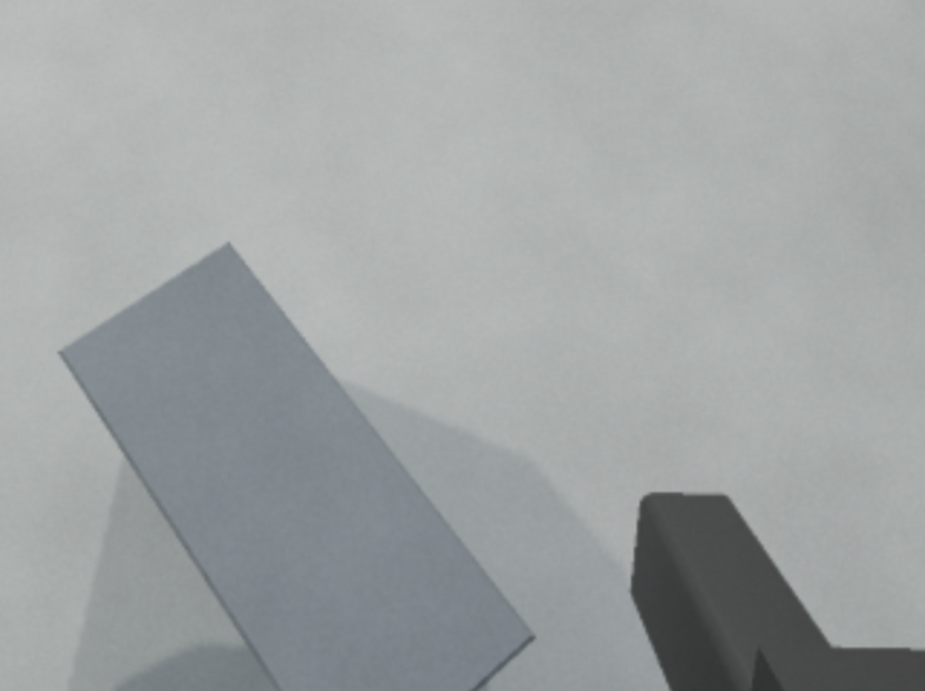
As viewed from the wrist camera, by how much is the block above or below the gripper's line?
1.0cm up.

What's the horizontal offset of the spot at x=376, y=315 from the tool tip in this view?
0.9cm to the right.

How far forward until the jaws are level with the spot at x=828, y=53?
A: 10.3cm
B: 4.8cm
A

my fingertips and the spot at x=724, y=33: how far apart?
A: 15.6cm
B: 7.2cm
C: 10.6cm
D: 4.9cm
A

how far left or right do the fingers have to go to be in line with the spot at x=828, y=53
A: 11.5cm to the right
B: 11.5cm to the left
A

Distance from the jaw tips to the spot at x=376, y=315 along the approach axis?
A: 2.9cm
B: 0.8cm
C: 1.6cm
D: 5.6cm
D

